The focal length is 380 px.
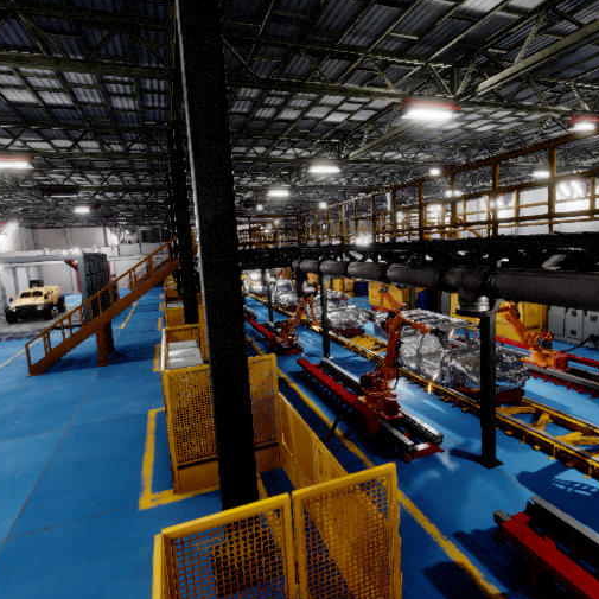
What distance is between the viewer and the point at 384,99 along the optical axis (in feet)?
32.7

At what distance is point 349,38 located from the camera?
29.7ft

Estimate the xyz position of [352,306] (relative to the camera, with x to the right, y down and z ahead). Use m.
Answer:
(2.51, 0.31, 17.57)

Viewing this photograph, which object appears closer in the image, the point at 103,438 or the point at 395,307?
the point at 103,438

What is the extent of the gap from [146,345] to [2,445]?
8.97m

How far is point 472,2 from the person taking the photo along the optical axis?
7862 millimetres

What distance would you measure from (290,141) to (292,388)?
12.0 metres

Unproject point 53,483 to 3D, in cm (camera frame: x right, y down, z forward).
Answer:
(-469, 351, 750)

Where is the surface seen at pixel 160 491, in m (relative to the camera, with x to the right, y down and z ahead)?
(-2.48, 3.45, 6.99)

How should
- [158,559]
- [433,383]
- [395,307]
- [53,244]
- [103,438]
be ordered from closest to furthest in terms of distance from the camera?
1. [158,559]
2. [103,438]
3. [433,383]
4. [395,307]
5. [53,244]

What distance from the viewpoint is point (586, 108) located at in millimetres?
12389

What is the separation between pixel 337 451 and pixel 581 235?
19.0 feet

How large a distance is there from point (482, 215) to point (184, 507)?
39836 mm

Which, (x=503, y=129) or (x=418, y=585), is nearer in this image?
(x=418, y=585)

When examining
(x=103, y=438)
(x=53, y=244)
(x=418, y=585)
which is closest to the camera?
(x=418, y=585)

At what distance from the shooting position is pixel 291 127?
15540 mm

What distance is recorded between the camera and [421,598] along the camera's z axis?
4569 millimetres

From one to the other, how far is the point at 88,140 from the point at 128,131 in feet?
8.52

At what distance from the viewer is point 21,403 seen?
11741mm

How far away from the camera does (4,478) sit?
7784mm

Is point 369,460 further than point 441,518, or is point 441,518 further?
point 369,460

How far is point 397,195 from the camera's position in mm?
39339

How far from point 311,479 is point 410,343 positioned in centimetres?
718
